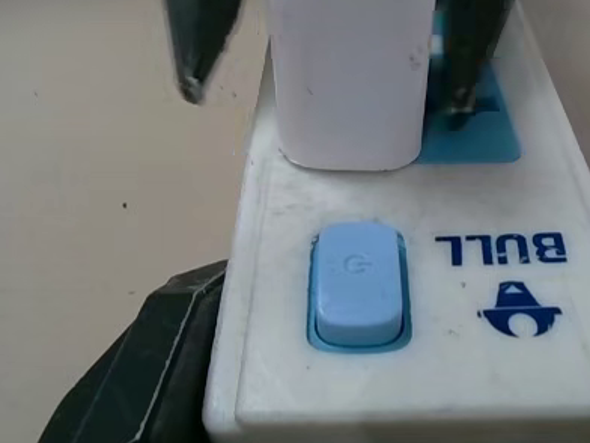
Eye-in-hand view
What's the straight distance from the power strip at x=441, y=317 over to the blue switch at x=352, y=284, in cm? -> Approximately 1.2 cm.
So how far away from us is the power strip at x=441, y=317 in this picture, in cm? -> Approximately 7.3 cm.
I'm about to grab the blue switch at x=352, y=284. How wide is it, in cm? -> Approximately 1.2 cm.
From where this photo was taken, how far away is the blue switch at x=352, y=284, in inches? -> Approximately 2.9 in.
